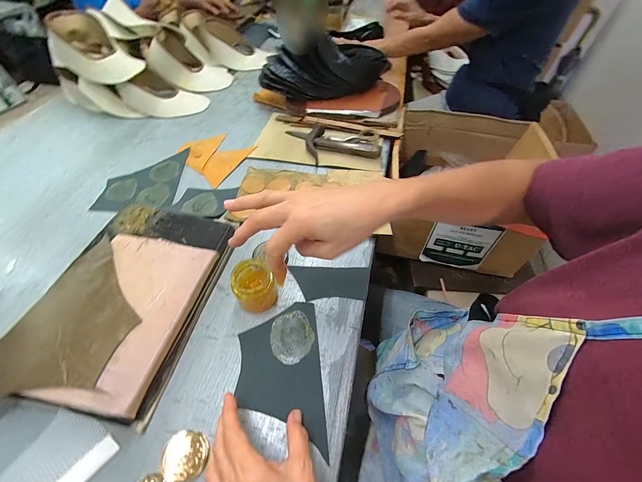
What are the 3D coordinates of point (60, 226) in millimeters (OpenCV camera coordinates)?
(-475, -26, 506)

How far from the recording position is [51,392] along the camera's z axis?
31.2cm

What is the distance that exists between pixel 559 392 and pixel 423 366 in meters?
0.193

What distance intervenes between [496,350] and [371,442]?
336 mm

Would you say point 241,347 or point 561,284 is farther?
point 241,347

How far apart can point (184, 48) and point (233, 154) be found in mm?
490

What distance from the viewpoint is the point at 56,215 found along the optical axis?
522 millimetres

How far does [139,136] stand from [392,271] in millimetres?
902

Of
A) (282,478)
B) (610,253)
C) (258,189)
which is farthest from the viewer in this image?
(258,189)

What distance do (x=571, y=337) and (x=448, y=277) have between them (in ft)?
1.607

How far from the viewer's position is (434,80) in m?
1.305

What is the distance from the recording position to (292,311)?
412mm

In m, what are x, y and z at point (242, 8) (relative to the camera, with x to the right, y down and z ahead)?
(-0.372, -1.108, 1.321)

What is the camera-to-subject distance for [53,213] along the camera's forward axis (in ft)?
1.729

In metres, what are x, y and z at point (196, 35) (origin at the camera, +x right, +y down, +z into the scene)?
(-0.407, -0.668, 0.905)

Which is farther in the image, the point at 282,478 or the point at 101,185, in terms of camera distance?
the point at 101,185

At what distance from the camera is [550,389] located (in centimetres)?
20.9

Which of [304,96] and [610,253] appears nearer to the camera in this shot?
[610,253]

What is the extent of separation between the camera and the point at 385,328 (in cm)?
61.8

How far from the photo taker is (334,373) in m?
0.364

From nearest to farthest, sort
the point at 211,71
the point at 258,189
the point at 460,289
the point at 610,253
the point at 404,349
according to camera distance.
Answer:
the point at 610,253, the point at 404,349, the point at 258,189, the point at 460,289, the point at 211,71

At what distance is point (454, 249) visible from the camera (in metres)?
0.639

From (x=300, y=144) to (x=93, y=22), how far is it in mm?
645
